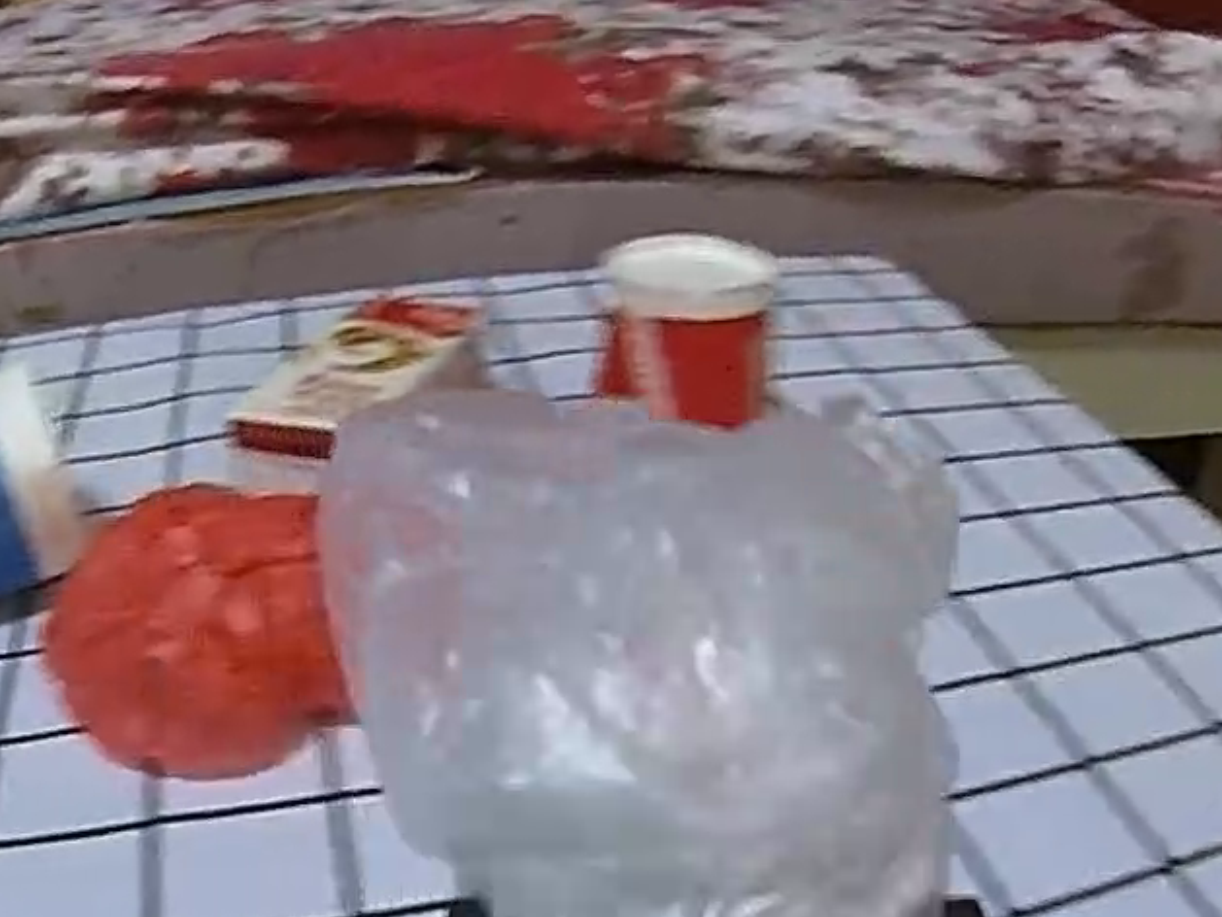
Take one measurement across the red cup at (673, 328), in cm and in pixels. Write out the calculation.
Real span ~ 4.7 cm
Edges: (605, 324), (767, 335)
Span in the image = sqrt((767 - 605)**2 + (335 - 324)**2) = 162 px
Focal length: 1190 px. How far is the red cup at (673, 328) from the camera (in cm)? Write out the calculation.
Distance = focal length * real span / span in the image = 1190 * 4.7 / 162 = 34.5 cm
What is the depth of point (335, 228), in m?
0.56
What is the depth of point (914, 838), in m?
0.10
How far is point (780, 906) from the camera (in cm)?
9.8
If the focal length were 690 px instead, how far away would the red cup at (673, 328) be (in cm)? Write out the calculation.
Distance = focal length * real span / span in the image = 690 * 4.7 / 162 = 20.0 cm
